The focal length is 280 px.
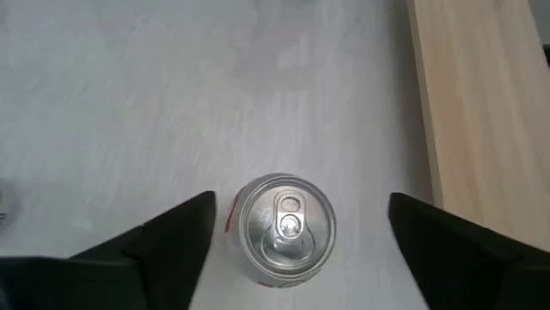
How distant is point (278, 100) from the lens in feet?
1.025

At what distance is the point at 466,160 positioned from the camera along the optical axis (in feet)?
0.954

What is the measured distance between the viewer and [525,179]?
30.2 centimetres

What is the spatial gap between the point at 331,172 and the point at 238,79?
0.474 feet

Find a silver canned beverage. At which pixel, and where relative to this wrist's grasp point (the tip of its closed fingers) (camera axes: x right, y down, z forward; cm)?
(284,226), offset (-0.8, 1.9, 3.9)

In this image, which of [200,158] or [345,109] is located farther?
[345,109]

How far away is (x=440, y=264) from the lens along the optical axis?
0.254 feet

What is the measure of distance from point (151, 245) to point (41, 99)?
27.7 centimetres

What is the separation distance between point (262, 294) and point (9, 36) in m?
0.336

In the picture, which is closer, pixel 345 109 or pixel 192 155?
pixel 192 155

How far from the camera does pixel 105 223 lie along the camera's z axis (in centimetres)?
23.2

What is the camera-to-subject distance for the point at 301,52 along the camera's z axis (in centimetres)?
33.9

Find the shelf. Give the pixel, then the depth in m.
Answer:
(481, 112), 0.317 m

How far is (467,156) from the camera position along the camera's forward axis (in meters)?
0.293

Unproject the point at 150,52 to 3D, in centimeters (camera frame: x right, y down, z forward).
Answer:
(-13.6, -10.9, 29.1)

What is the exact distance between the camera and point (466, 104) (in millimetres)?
313

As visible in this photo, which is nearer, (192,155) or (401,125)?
(192,155)

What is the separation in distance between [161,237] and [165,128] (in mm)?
226

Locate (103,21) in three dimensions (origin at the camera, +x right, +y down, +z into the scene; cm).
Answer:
(-18.5, -14.2, 28.8)
